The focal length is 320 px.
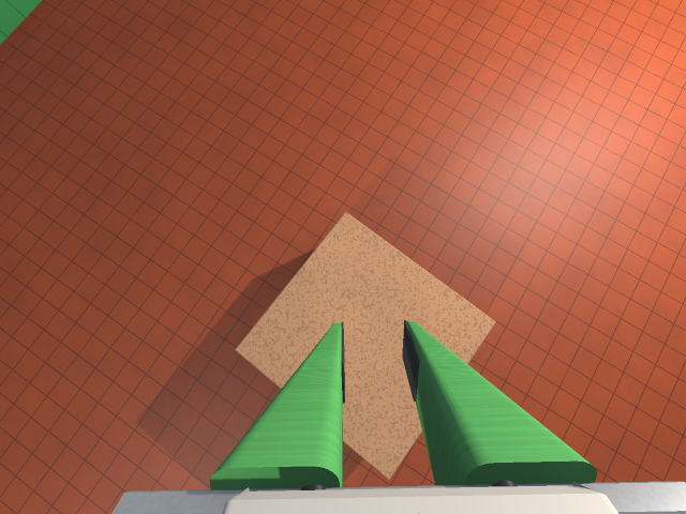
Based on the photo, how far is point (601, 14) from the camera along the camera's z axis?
0.390 metres

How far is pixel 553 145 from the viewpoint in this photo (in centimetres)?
35.9

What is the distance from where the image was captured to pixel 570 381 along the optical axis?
0.314 m

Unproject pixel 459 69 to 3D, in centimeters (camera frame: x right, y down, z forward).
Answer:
(13.9, -22.5, 37.9)

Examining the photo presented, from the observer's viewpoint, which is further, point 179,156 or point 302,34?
point 302,34

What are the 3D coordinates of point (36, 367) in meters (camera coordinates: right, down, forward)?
(-0.313, 0.113, 0.323)

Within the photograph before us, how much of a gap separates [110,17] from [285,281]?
1.333ft

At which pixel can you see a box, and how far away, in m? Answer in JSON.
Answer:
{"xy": [373, 333], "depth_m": 0.252}

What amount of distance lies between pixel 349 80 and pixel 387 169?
12.2cm

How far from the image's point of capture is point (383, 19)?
1.287 feet

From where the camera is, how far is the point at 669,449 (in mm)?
302

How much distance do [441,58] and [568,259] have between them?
27.5 cm

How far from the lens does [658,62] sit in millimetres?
376

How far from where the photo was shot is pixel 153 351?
32.4 cm

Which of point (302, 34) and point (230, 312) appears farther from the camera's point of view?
point (302, 34)

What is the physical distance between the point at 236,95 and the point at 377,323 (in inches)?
12.42

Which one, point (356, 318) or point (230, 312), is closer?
point (356, 318)

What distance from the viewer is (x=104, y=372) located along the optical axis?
0.321m
